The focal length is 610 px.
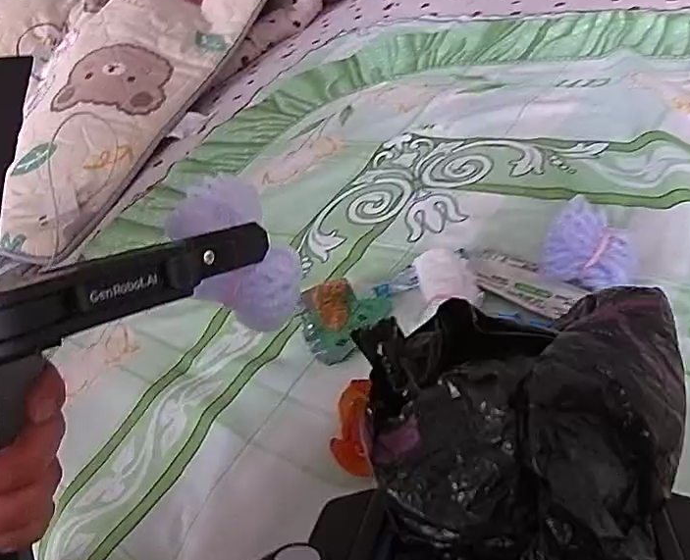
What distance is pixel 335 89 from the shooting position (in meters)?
0.90

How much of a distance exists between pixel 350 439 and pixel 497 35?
70.9 centimetres

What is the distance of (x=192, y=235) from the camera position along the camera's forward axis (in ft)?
0.90

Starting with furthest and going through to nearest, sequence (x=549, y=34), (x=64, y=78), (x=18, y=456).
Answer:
(x=64, y=78) > (x=549, y=34) > (x=18, y=456)

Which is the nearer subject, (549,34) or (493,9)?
(549,34)

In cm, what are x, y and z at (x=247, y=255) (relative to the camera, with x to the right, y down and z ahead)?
(-4.4, -1.1, 27.1)

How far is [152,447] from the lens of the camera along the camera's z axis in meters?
0.47

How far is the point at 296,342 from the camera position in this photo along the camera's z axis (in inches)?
19.46

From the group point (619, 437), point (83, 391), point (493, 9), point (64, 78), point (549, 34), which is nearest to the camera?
point (619, 437)

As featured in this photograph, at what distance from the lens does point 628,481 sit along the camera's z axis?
8.1 cm

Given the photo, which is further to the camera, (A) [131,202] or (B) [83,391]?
(A) [131,202]

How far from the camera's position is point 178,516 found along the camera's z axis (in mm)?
407

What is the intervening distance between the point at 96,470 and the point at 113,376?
11.5cm

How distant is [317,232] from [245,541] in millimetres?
326

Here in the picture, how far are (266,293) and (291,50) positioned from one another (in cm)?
98.7

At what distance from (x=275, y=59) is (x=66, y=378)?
78.3cm

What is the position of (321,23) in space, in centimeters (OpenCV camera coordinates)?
(-7.9, -57.2, 128.0)

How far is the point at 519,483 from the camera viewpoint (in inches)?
3.51

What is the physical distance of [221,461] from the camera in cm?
42.9

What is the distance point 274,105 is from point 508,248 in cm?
58.6

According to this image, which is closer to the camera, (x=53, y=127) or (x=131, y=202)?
(x=131, y=202)

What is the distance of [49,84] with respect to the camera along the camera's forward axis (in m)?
1.07

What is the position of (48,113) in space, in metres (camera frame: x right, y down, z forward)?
(-0.566, -0.296, 0.990)
